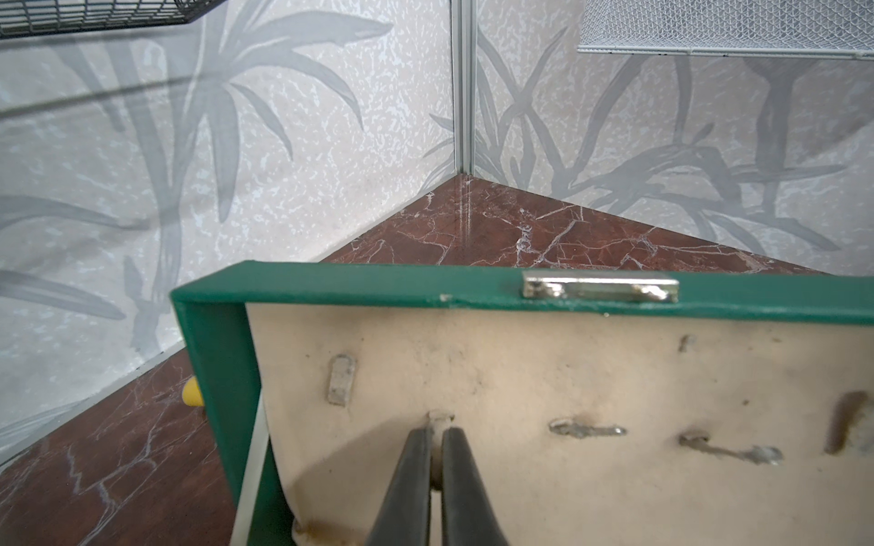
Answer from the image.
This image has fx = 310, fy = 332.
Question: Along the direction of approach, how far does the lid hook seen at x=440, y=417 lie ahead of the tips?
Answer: 0.5 inches

